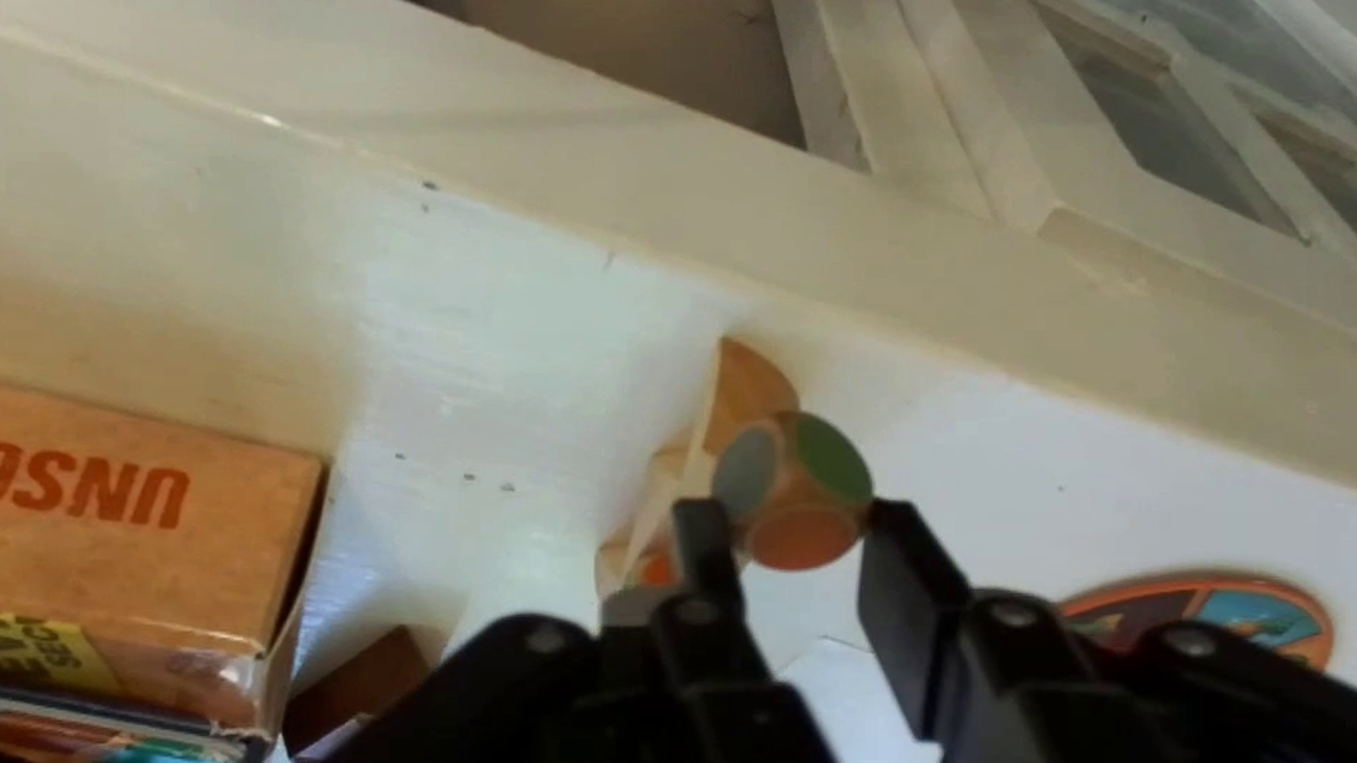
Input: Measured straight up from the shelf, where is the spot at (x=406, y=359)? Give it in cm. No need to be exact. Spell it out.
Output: Zero centimetres
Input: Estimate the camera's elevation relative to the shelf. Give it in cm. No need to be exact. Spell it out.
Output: Sixteen centimetres
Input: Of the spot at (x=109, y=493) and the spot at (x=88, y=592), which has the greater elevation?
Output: The spot at (x=88, y=592)
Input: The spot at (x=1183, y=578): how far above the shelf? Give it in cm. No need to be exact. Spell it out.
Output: Zero centimetres
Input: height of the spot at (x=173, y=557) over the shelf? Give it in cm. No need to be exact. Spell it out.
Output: Four centimetres
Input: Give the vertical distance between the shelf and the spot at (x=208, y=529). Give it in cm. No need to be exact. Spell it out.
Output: Three centimetres
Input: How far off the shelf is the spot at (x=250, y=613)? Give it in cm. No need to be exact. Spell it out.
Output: Five centimetres
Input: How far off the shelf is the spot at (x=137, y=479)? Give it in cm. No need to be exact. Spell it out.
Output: Two centimetres
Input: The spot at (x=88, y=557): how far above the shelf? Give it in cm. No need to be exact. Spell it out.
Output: Four centimetres
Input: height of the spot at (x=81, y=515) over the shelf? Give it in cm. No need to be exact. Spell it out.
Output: Three centimetres
